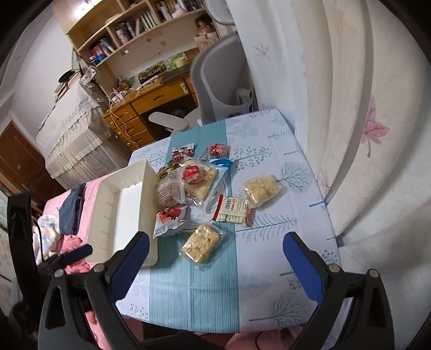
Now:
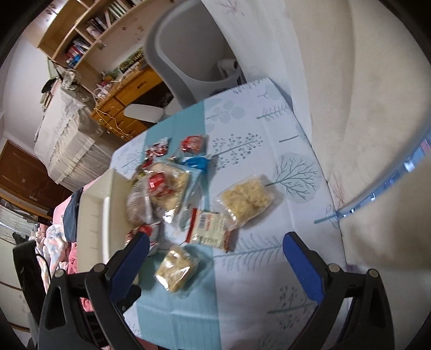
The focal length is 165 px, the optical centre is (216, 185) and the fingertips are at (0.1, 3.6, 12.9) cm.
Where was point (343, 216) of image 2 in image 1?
[329, 202]
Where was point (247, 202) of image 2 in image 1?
[263, 189]
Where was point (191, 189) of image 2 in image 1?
[218, 181]
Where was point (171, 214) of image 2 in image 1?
[199, 200]
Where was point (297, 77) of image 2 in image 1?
[301, 110]
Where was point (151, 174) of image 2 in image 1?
[186, 166]
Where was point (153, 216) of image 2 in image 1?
[184, 198]
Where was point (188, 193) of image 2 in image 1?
[215, 183]
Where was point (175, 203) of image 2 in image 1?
[204, 191]
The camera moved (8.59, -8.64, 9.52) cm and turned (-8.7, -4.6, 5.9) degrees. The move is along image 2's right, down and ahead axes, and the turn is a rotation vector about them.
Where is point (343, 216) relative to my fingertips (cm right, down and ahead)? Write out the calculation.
Same point in image 1: (329, 202)
Lens distortion: too large to triangulate
Depth ~ 19.7 cm
Right of the camera ~ 19.7 cm
Down from the camera ~ 4.8 cm
From the fingertips = (right, down, depth) - fingertips = (19.7, 4.8, 19.7) - (0.1, 3.6, 12.9) = (19.6, 1.2, 6.8) cm
Would closing now pinch that exact spot? no
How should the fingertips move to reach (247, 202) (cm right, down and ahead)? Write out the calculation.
Same point in image 1: (263, 189)
Lens distortion: small
With the camera's turn undone = (263, 189) rotated by (8.7, 4.6, -5.9) degrees = (277, 158)
Shift in y = 158 - 202 = -44 px
Pixels from centre = 158 - 185 = -27 px
Depth = (focal length * move down - pixels from centre * move ahead) / shift = (165 * (-8.64) - (-27) * 9.52) / (-44) = (-1425.6 - (-257.04)) / (-44) = -1168.56 / (-44) = 26.6 cm
Right of the camera ~ 5.0 cm
Down from the camera ~ 2.9 cm
From the fingertips = (right, down, depth) - fingertips = (5.0, 2.9, 26.6) - (0.1, 3.6, 12.9) = (4.9, -0.7, 13.7) cm
Would closing now pinch that exact spot? no
